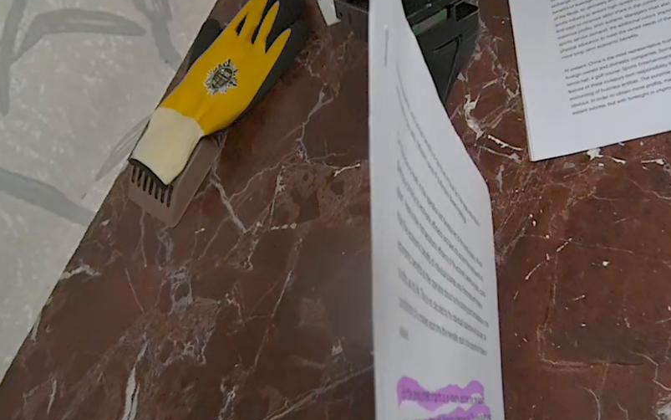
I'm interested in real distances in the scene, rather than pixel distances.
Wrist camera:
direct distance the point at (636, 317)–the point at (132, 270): 19 inches
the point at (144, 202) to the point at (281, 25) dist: 9 inches
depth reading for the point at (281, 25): 24 inches
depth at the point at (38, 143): 25 inches
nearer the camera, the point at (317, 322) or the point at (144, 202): the point at (317, 322)
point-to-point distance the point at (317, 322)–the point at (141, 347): 8 inches
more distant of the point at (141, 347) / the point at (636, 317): the point at (141, 347)
